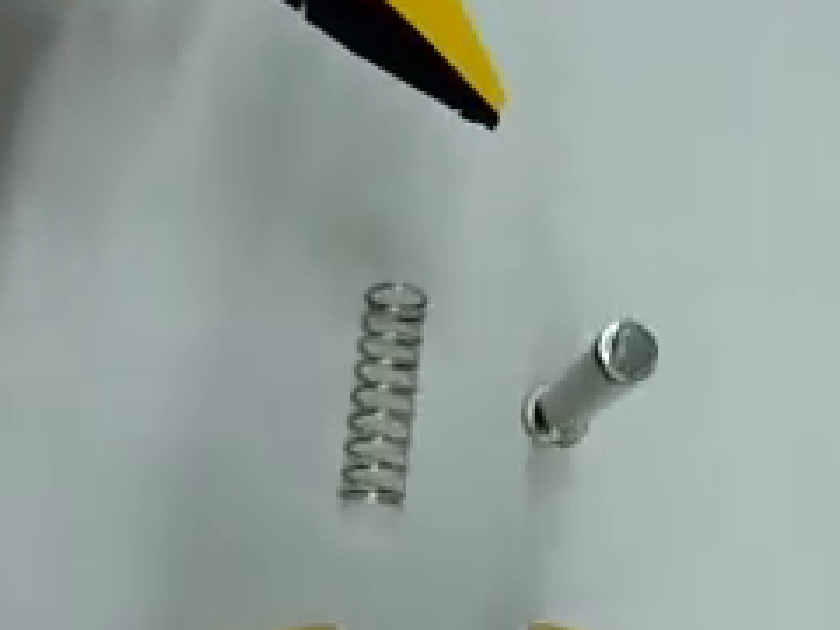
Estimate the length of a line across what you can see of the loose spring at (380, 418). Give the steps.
Actual size ≈ 5.7 cm
Edge pixels: (369, 506), (399, 284)
Size in the image = sqrt((399 - 369)^2 + (506 - 284)^2) = 224 px
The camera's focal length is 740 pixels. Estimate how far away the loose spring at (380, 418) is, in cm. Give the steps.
Distance = focal length * actual size / size in the image = 740 * 5.7 / 224 = 18.8 cm
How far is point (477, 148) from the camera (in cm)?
20.8
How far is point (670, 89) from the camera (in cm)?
22.0
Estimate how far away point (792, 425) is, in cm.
18.2
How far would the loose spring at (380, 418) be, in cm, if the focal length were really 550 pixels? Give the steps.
Distance = focal length * actual size / size in the image = 550 * 5.7 / 224 = 14.0 cm
